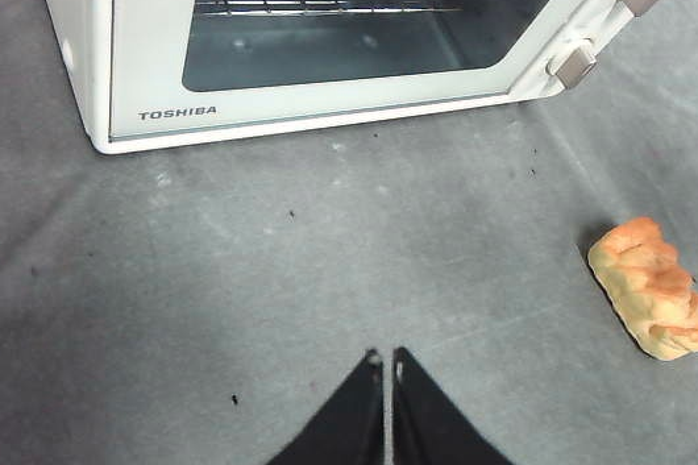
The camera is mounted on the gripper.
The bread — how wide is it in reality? 59 millimeters.
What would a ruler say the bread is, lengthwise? 102 millimeters.
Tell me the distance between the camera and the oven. 459 millimeters.
